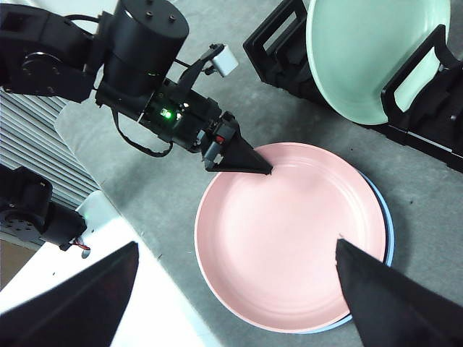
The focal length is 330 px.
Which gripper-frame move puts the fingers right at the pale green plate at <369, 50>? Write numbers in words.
right: one hundred fifty millimetres, up: sixty-six millimetres, forward: two hundred ninety-four millimetres

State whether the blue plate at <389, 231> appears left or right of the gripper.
right

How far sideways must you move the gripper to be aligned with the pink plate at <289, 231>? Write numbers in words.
right: sixty-two millimetres

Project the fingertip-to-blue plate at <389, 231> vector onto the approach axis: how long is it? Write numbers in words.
one hundred eighty-two millimetres

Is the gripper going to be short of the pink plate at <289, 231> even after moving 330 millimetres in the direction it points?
nope

